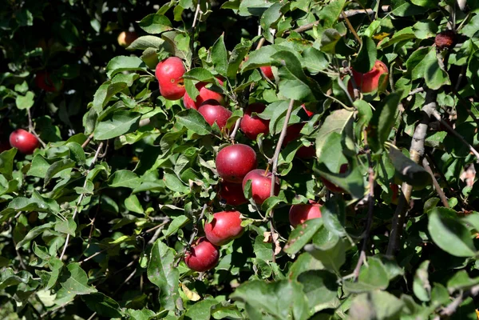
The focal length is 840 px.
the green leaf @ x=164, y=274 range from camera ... 1.4 m.
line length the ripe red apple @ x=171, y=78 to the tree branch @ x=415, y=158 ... 0.5 m.
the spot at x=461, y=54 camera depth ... 1.3 m.
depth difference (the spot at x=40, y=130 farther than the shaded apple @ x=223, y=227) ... 0.7 m.
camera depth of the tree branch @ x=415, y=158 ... 1.3 m.
